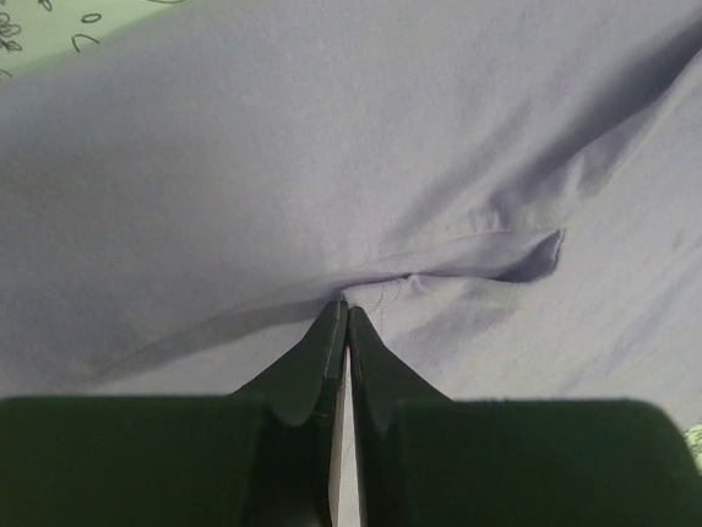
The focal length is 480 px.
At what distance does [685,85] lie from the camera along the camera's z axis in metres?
0.165

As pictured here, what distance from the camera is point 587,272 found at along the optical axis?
0.666ft

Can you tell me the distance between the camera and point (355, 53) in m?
0.120

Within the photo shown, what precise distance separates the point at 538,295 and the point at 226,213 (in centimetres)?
13.4

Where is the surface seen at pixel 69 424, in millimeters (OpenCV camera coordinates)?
(-19, 11, 32)

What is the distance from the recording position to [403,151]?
0.460 feet

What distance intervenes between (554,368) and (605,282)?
49 mm

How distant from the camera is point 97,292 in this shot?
0.411 ft

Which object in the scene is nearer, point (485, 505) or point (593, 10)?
point (485, 505)

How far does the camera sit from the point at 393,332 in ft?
0.579

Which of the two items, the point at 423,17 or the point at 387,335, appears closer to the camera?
the point at 423,17

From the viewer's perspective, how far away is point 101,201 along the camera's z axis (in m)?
0.114

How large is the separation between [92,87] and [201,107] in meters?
0.023

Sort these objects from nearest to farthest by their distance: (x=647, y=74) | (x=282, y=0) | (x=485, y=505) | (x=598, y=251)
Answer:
(x=485, y=505) < (x=282, y=0) < (x=647, y=74) < (x=598, y=251)

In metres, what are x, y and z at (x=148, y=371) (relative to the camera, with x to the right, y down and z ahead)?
(-0.061, 0.033, 0.145)

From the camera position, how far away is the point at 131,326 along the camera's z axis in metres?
0.134

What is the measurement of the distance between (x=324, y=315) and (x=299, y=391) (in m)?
0.050

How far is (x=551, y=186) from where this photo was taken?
0.541ft

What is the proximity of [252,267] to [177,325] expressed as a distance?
0.028m

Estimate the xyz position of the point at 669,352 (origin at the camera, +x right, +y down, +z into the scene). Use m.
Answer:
(0.180, 0.050, 0.270)

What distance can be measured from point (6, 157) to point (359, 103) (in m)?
0.083

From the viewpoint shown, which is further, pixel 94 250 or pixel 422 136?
pixel 422 136

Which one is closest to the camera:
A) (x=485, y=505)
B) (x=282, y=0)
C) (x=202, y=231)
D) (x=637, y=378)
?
(x=485, y=505)
